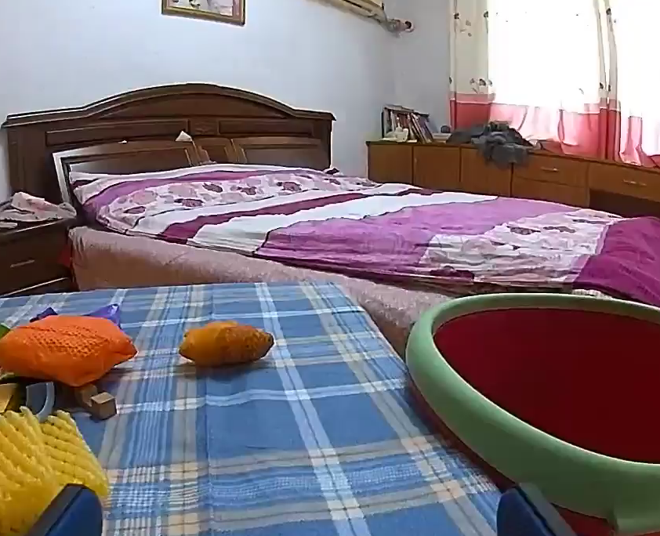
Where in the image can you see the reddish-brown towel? I can't see the reddish-brown towel here.
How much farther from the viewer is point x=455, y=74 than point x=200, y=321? 304.4 cm
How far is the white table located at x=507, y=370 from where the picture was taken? I can't see the white table here.
